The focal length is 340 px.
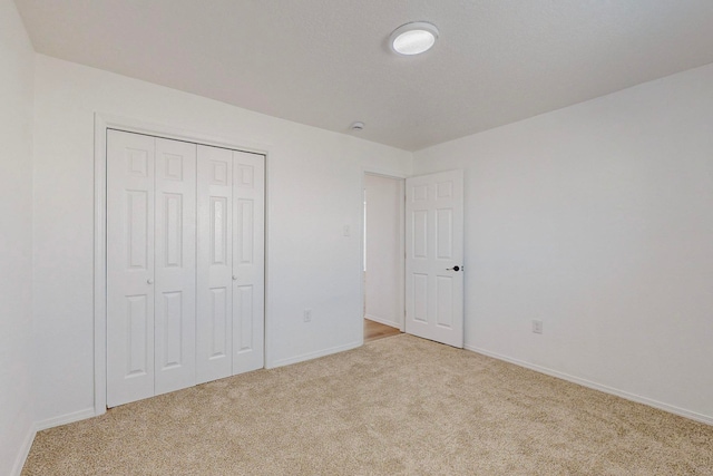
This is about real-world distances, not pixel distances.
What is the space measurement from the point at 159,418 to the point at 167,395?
358 mm

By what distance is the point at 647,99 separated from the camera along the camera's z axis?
246 centimetres

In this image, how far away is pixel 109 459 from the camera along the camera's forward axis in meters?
1.81

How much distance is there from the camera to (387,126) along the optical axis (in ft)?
11.0

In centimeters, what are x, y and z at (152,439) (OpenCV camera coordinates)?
(-121, 120, 199)

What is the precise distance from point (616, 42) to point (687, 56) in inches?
23.2

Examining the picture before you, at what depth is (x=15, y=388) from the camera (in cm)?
168

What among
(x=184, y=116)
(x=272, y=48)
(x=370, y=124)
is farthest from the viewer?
(x=370, y=124)

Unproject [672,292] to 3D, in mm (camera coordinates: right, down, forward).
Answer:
(2219, 384, 2357)

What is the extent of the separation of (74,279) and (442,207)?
333 cm

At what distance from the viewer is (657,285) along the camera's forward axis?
242 centimetres

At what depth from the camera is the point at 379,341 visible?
3.95 m

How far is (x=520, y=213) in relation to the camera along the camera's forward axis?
3.25m

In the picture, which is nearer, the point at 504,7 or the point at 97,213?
the point at 504,7

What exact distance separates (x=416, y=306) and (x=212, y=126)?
9.68 feet

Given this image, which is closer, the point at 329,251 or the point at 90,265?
the point at 90,265

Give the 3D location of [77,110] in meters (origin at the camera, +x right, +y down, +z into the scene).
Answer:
(-1.84, -0.84, 2.21)

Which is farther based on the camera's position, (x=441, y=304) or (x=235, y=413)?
(x=441, y=304)

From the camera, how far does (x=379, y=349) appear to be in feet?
12.0

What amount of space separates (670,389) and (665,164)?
1.59 metres

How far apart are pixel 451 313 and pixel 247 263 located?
225cm

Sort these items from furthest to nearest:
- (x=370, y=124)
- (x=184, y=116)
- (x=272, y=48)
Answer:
(x=370, y=124), (x=184, y=116), (x=272, y=48)

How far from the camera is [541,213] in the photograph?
3.09 metres
